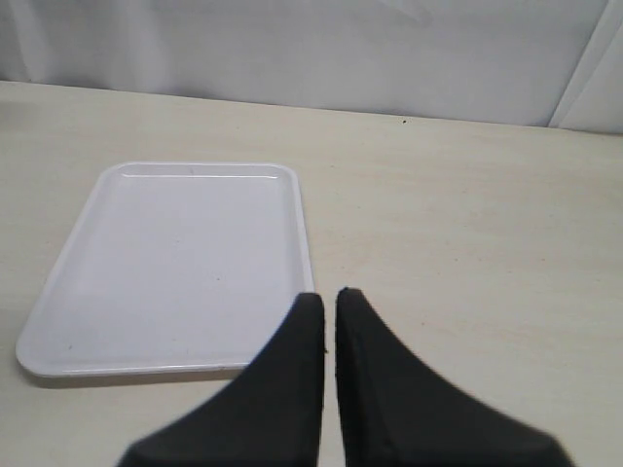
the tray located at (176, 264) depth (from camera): 0.41 m
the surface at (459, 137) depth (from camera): 0.65 m
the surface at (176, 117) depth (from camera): 0.64 m
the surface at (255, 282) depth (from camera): 0.39 m
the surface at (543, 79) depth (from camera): 0.63 m
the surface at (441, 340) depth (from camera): 0.36 m
